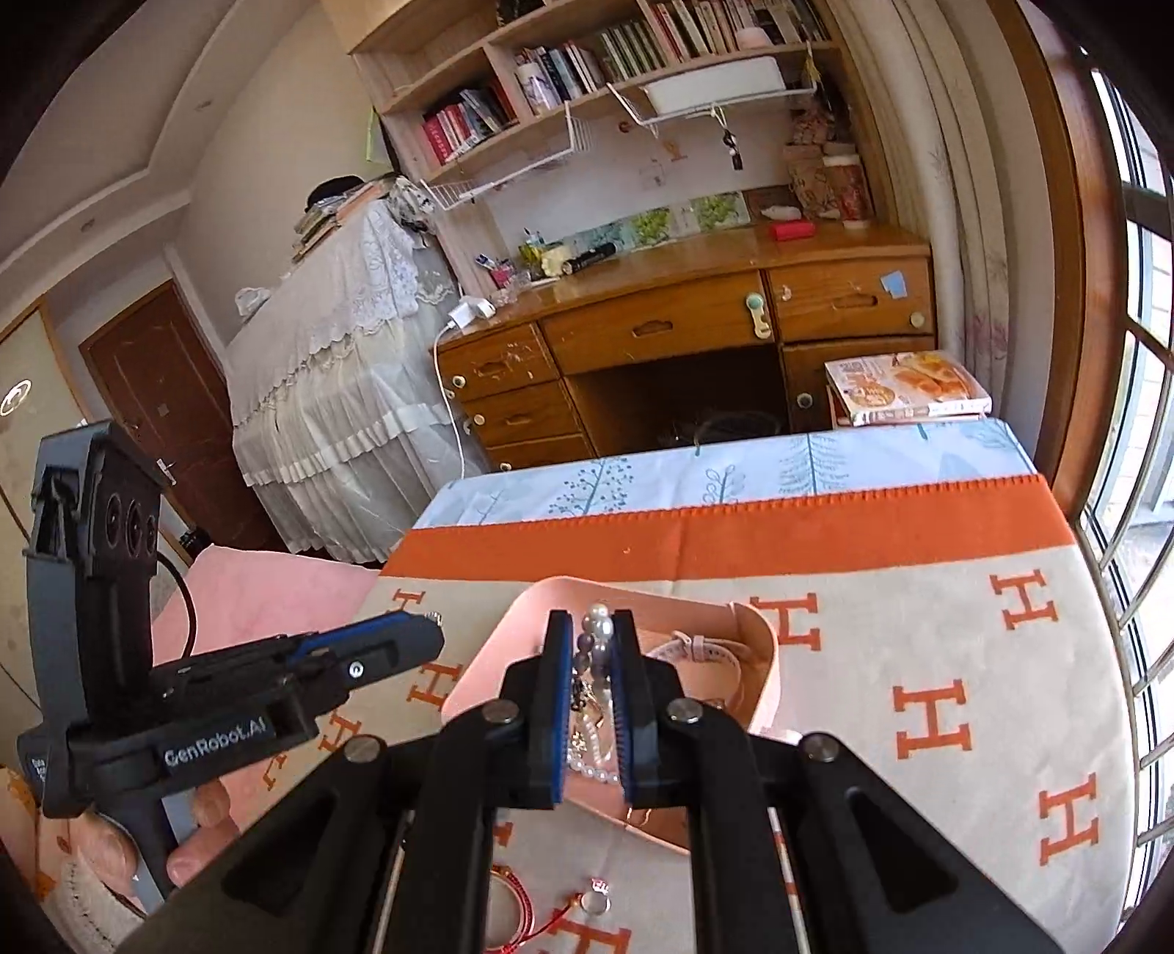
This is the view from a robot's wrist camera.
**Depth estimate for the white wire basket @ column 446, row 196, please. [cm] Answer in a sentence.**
By my estimate, the white wire basket @ column 446, row 196 is 101.9 cm from the camera.

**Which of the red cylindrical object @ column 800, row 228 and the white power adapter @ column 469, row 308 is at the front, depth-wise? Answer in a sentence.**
Measured from the camera, the closer of the red cylindrical object @ column 800, row 228 and the white power adapter @ column 469, row 308 is the red cylindrical object.

